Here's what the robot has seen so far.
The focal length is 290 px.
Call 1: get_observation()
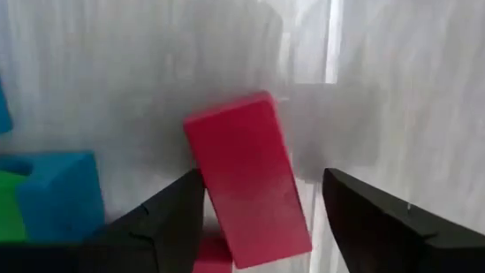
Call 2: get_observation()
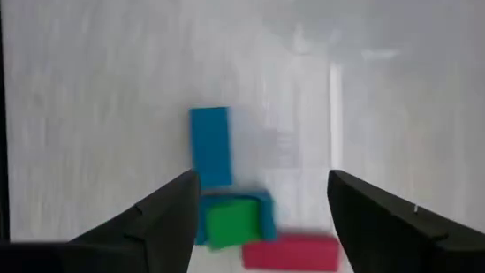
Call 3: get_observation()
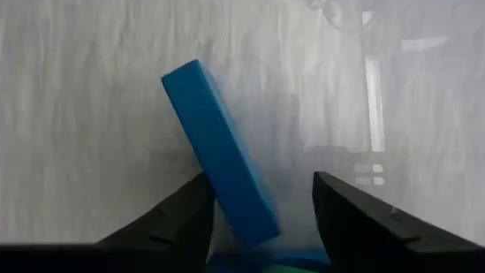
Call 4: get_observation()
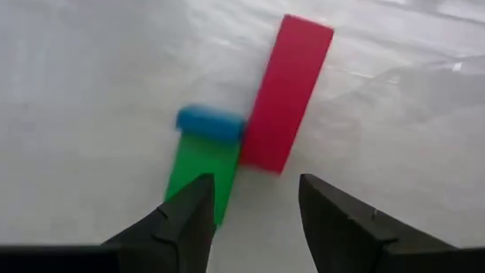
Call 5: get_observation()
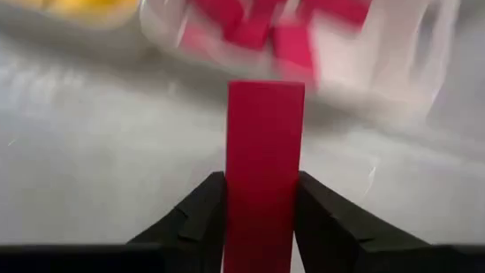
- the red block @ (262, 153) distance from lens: 3.7 inches.
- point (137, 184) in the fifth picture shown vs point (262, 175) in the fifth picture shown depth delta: 5.7 inches.
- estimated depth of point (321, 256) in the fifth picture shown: 3.2 inches.
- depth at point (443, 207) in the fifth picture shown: 10.2 inches.
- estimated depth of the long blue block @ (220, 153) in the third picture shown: 3.7 inches.
